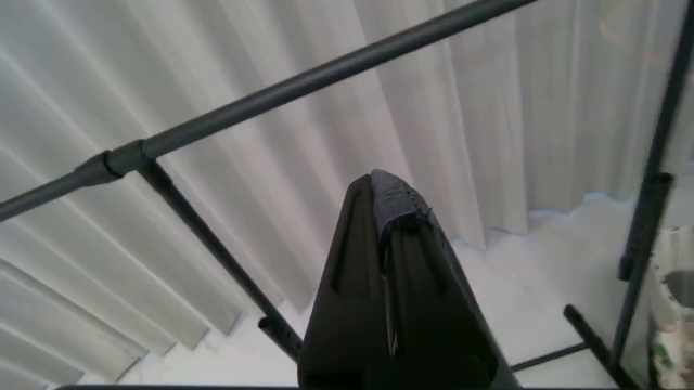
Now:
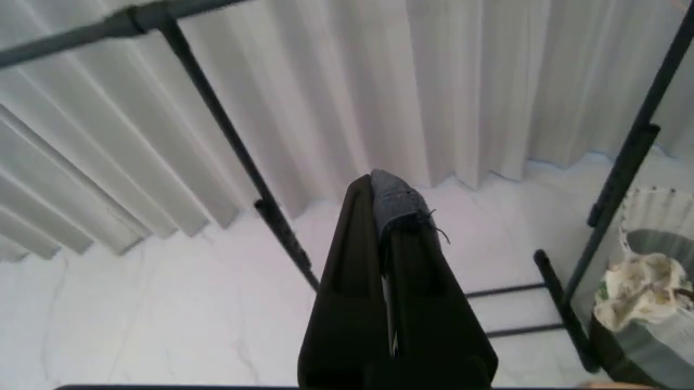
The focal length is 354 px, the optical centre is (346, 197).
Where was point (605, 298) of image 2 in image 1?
[669, 366]
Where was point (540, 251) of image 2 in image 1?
[569, 307]
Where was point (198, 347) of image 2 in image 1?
out of view
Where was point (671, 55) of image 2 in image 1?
[664, 107]
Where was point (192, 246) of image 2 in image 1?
[194, 359]
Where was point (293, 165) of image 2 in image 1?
[291, 255]
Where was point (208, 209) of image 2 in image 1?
[207, 317]
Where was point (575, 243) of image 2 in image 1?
[603, 291]
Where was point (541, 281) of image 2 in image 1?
[580, 341]
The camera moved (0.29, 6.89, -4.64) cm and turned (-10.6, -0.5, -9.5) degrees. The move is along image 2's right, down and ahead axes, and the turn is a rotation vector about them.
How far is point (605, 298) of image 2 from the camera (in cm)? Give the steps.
In image 1: (669, 366)
Lens distortion: small
Without the rotation = (669, 366) rotated by (10.6, 0.5, 9.5) degrees = (624, 339)
Parallax in y = 339 - 298 = 41 px
Pixels from centre = 339 - 197 = 142 px
Depth = (focal length · move down - pixels from centre · move ahead) / parallax = (354 · 6.89 - 142 · (-4.64)) / 41 = (2439.06 - (-658.88)) / 41 = 3097.94 / 41 = 75.6 cm
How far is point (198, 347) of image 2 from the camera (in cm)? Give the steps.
In image 1: out of view, so can't triangulate
Estimated depth ≈ 136.4 cm
